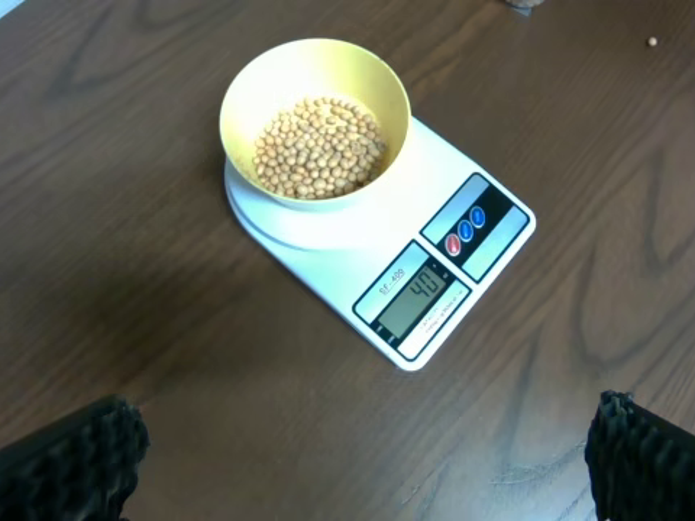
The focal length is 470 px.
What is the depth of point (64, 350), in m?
0.326
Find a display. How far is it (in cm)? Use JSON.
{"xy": [416, 297], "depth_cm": 32.4}
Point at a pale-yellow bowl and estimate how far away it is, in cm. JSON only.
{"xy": [310, 67], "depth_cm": 32.5}
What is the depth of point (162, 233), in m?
0.356
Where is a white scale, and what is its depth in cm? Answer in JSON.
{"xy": [400, 258], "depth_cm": 32.9}
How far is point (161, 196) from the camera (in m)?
0.366
